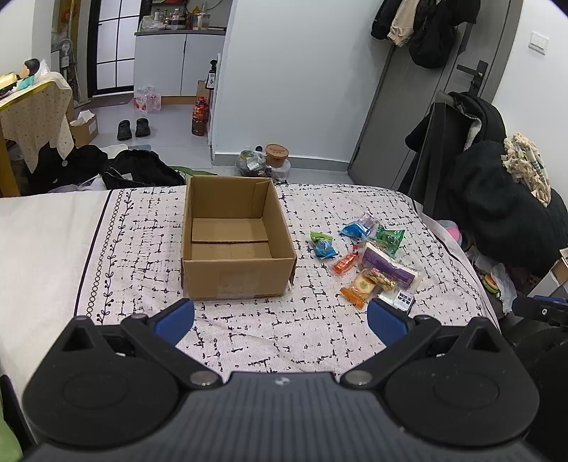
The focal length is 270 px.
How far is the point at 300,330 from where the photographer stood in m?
0.370

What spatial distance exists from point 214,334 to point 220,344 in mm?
18

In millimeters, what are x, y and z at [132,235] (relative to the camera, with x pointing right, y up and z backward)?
(-282, 4, -442)

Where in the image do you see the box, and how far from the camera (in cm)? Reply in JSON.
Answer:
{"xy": [238, 242], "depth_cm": 47.8}

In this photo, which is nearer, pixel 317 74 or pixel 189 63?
pixel 317 74

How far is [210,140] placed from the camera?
158.8 centimetres

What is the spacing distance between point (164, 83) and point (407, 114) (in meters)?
2.109

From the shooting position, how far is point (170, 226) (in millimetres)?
476

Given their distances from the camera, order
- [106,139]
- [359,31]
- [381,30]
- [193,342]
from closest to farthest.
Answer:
[193,342], [381,30], [359,31], [106,139]

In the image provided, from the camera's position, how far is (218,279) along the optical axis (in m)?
0.347

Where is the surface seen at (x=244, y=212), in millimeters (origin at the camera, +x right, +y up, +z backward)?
(-75, 50, -518)

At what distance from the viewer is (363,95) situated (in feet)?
4.570

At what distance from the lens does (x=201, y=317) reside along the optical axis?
1.195 ft

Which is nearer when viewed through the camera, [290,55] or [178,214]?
[178,214]

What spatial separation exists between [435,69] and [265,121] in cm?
98.5

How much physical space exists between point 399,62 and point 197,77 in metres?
1.783

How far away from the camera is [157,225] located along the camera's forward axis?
470mm

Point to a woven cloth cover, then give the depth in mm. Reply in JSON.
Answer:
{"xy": [142, 249], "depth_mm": 423}

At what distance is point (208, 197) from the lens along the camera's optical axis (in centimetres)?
47.7
